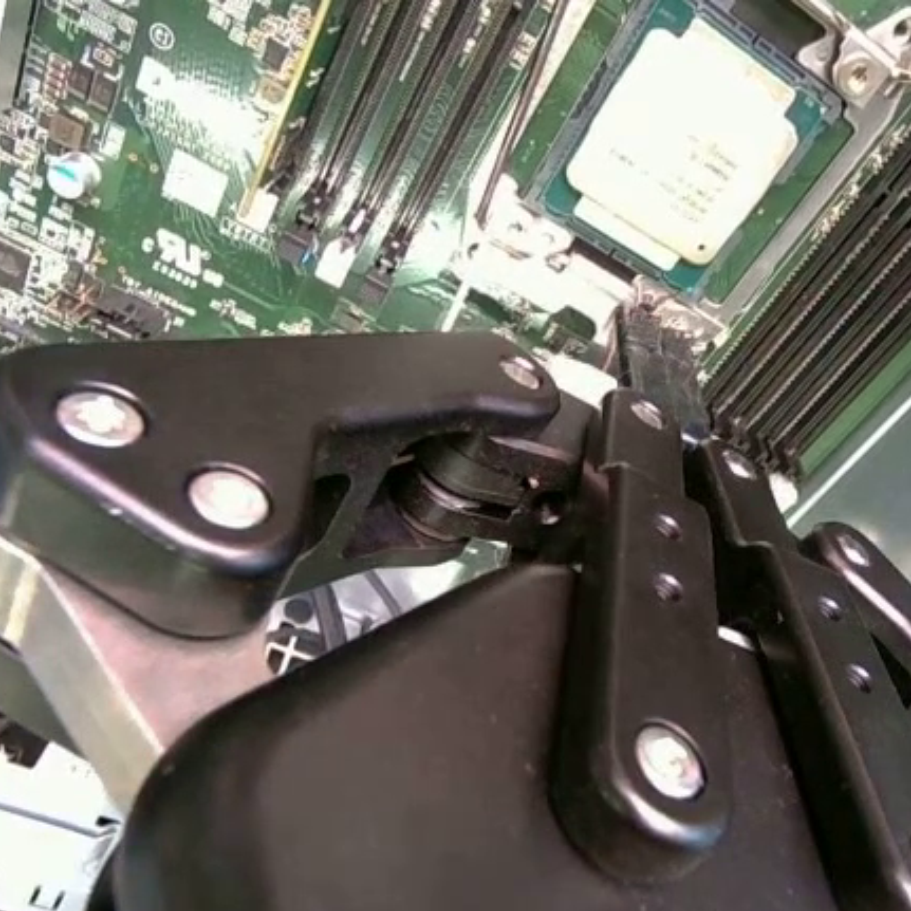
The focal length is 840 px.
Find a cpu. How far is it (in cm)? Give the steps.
Position in the image: (692, 144)
Edge pixels: (607, 96), (764, 196)
Size in the image = √((764 - 607)² + (196 - 96)²) = 186 px
True size ≈ 4.4 cm
Distance from the camera = focal length × true size / size in the image = 840 × 4.4 / 186 = 19.9 cm
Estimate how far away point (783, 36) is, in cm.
18.4
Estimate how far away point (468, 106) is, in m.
0.19
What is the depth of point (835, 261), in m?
0.22
